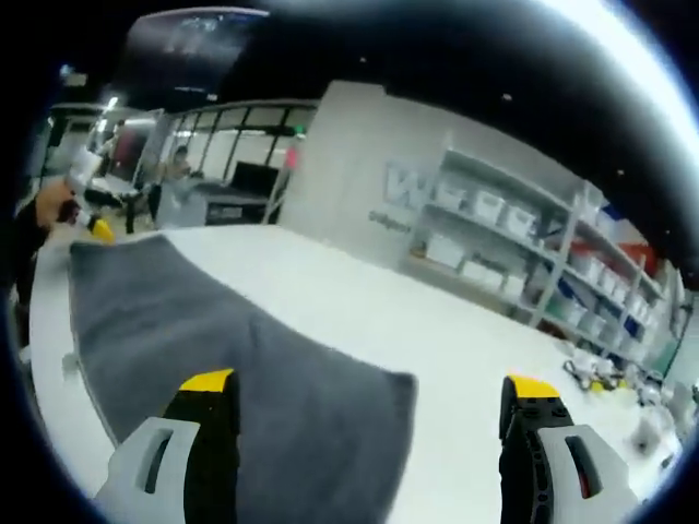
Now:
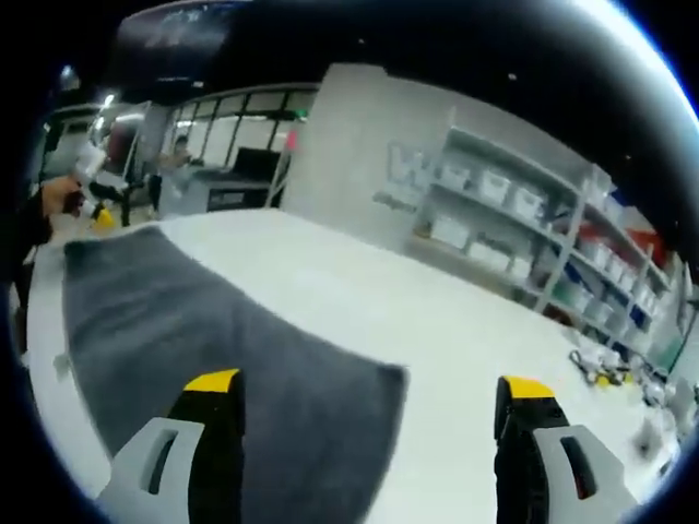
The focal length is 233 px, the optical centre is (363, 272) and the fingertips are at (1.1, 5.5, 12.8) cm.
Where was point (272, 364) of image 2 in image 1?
[284, 369]
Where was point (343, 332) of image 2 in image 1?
[350, 343]
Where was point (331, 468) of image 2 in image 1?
[351, 468]
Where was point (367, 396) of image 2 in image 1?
[379, 402]
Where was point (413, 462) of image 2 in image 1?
[425, 467]
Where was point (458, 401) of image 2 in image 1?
[463, 406]
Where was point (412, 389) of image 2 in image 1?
[420, 396]
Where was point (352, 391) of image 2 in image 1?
[364, 397]
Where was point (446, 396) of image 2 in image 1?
[451, 403]
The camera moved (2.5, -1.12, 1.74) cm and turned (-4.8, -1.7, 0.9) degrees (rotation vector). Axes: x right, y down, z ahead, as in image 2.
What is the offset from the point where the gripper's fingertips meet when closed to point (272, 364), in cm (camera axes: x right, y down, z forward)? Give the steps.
Match in image 1: (284, 369)
Lens distortion: too large to triangulate
Estimated depth ~ 26.0 cm
Right of the camera ~ -11.5 cm
Down from the camera ~ 11.5 cm
From the fingertips = (right, down, depth) - fingertips = (-11.5, 11.5, 26.0) - (1.1, 5.5, 12.8) = (-12.6, 6.0, 13.2) cm
Between the fingers? no
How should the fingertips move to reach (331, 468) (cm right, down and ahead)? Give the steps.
Match in image 1: (351, 468)
Lens distortion: too large to triangulate
Estimated depth ~ 15.7 cm
Right of the camera ~ -3.0 cm
Down from the camera ~ 18.3 cm
From the fingertips = (right, down, depth) - fingertips = (-3.0, 18.3, 15.7) - (1.1, 5.5, 12.8) = (-4.1, 12.8, 2.9) cm
Between the fingers? no
